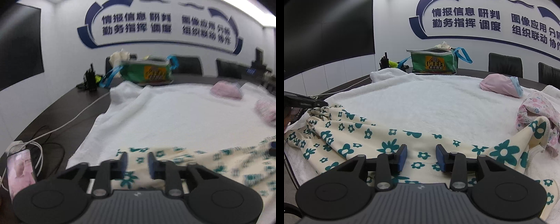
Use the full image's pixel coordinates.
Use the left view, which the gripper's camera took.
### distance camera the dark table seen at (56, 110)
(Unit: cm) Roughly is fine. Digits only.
48

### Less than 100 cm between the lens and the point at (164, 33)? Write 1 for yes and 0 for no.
0

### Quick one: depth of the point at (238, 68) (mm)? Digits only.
1425

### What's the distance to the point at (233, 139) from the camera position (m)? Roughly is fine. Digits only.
0.25

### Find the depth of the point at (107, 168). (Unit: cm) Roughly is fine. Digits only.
9

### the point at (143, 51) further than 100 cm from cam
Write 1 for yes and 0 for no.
1

